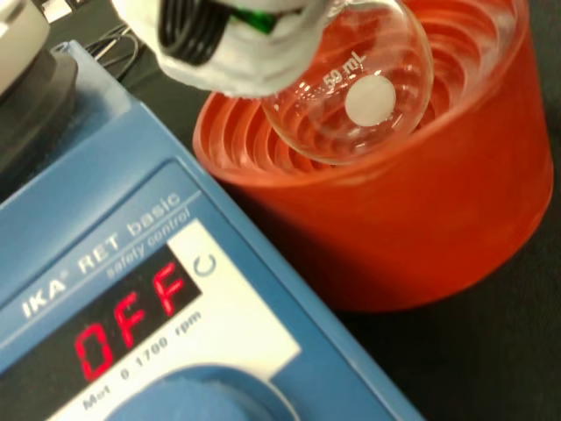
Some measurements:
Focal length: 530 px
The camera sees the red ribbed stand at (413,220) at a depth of 12.4 centimetres.
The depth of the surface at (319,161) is 15.1 centimetres.
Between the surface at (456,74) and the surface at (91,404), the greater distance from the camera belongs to the surface at (456,74).
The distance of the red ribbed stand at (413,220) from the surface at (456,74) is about 5.2 centimetres.
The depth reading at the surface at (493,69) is 11.7 centimetres.
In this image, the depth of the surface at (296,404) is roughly 9.3 centimetres.
